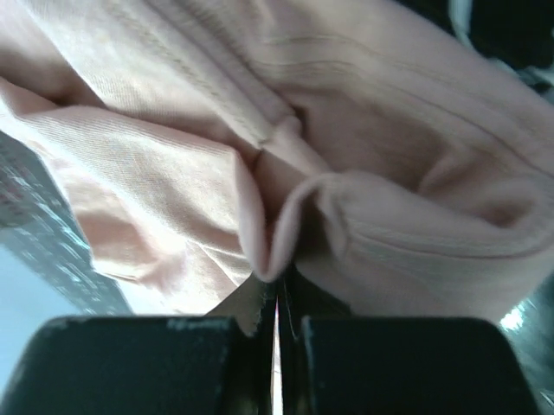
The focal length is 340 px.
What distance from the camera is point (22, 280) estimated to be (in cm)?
66.0

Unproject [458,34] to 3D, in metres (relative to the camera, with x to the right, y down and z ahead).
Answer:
(0.036, -0.035, 0.067)

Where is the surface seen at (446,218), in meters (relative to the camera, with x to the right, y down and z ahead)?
(0.043, 0.002, 0.087)

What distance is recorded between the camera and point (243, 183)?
0.366ft

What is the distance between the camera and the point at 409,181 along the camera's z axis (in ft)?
0.31

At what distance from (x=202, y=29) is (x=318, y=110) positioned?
0.04m

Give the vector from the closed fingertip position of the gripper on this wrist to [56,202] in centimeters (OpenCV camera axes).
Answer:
(-17.7, -2.6, 11.8)

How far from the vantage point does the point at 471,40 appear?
0.07 meters

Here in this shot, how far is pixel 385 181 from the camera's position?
0.313 ft

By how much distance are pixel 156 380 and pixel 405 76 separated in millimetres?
78

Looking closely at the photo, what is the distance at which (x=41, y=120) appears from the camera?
136 millimetres

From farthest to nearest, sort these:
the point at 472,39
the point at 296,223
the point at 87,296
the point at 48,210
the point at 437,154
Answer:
the point at 87,296 > the point at 48,210 > the point at 296,223 > the point at 437,154 > the point at 472,39

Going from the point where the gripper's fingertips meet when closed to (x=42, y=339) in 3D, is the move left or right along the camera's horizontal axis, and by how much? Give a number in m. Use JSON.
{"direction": "left", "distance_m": 0.022}

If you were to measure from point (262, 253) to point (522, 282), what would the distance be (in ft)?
0.25

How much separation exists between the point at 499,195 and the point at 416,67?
1.46 inches

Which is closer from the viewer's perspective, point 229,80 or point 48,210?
point 229,80

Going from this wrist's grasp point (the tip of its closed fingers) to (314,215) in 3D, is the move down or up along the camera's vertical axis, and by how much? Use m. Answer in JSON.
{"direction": "up", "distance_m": 0.018}

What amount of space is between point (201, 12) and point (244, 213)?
0.06 metres

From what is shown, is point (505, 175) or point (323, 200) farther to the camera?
point (323, 200)

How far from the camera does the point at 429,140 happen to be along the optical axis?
0.09 metres

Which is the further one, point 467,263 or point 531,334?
point 531,334

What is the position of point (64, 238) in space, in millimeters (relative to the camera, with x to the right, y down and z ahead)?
(-215, 27, 335)

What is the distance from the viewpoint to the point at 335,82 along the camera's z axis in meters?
0.09

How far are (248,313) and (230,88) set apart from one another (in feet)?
0.21

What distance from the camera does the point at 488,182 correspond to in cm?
8.2

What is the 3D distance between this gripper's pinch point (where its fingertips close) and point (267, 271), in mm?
36

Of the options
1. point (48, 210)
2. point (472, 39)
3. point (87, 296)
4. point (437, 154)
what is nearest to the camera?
point (472, 39)
